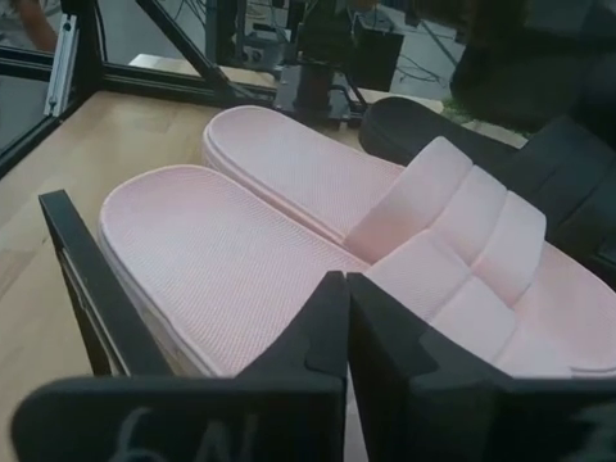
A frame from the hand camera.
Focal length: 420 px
more distant of the point at (150, 261) / the point at (298, 333) = the point at (150, 261)
the point at (537, 26) or the point at (281, 240) farther away = the point at (537, 26)
range to the point at (162, 261) = 161 mm
the point at (475, 270) camera distance = 164 mm
distance camera to the point at (531, 55) = 294 mm
